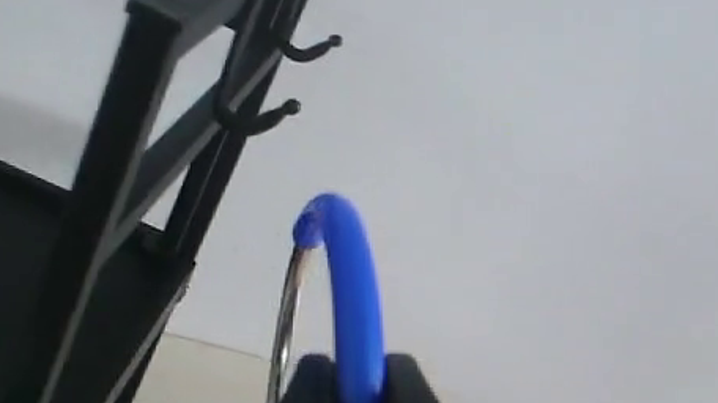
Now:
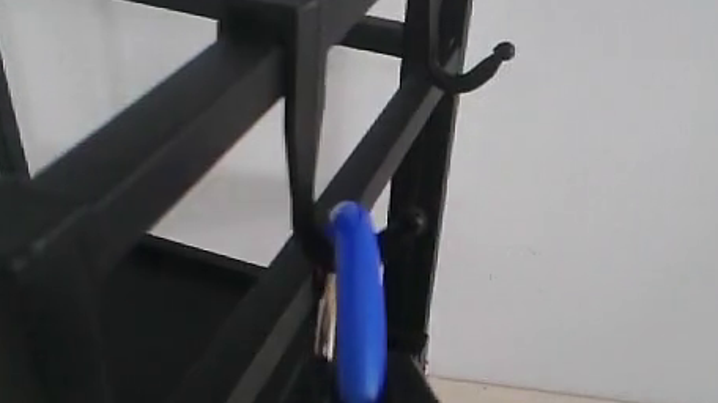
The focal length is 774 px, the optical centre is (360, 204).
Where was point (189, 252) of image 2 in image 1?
out of view
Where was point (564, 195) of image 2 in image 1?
[308, 189]
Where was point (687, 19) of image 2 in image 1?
[423, 73]
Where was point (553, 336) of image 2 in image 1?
[273, 309]
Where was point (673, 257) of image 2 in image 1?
[377, 255]
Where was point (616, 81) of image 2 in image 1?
[366, 106]
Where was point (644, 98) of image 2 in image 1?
[383, 124]
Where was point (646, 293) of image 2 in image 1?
hidden
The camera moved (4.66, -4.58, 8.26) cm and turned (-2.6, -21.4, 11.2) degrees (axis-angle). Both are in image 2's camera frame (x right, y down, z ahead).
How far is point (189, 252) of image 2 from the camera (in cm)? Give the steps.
Match in image 1: out of view, so can't triangulate
Estimated depth ~ 40.6 cm
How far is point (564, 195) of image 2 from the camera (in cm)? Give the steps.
Match in image 1: (308, 189)
Lens distortion: small
Without the rotation = (308, 189) rotated by (2.6, 21.4, -11.2) degrees = (597, 134)
Parallax in y = 134 - 195 = -61 px
Pixels from centre = 134 - 204 = -70 px
Depth = (focal length * move down - pixels from centre * move ahead) / parallax = (774 * (-4.58) - (-70) * 8.26) / (-61) = (-3544.92 - (-578.2)) / (-61) = -2966.72 / (-61) = 48.6 cm
